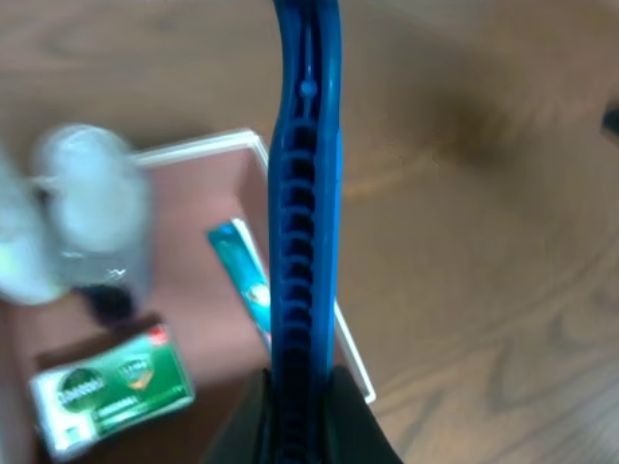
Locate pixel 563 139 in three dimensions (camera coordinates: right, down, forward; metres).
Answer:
(0.297, -0.109, 0.527)

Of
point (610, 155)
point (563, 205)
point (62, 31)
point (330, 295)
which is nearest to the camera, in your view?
point (330, 295)

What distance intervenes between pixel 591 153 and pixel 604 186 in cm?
4.3

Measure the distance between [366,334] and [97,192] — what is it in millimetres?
241

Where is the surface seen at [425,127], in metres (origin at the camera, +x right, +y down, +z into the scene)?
(0.123, -0.112, 0.474)

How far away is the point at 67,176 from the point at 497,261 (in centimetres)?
37.9

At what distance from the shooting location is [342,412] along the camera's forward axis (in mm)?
68

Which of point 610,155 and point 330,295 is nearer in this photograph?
point 330,295

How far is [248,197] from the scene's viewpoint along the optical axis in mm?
343

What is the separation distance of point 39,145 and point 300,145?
362 millimetres

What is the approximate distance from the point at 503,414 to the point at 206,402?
0.245 m

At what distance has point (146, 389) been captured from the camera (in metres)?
0.270

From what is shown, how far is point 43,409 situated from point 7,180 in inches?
5.57

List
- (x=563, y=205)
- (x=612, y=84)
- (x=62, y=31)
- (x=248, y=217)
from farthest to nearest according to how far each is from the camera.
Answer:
(x=612, y=84)
(x=563, y=205)
(x=62, y=31)
(x=248, y=217)

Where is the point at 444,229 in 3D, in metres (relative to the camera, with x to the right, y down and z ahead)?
(0.129, -0.002, 0.427)

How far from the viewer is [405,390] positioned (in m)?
0.352

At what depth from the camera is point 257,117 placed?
418 millimetres

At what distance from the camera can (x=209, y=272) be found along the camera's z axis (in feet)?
1.125

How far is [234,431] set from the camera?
0.218ft

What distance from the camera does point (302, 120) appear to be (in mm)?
65

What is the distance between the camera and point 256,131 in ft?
1.351

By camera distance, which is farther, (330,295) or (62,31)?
(62,31)

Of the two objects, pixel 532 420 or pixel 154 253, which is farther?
pixel 532 420
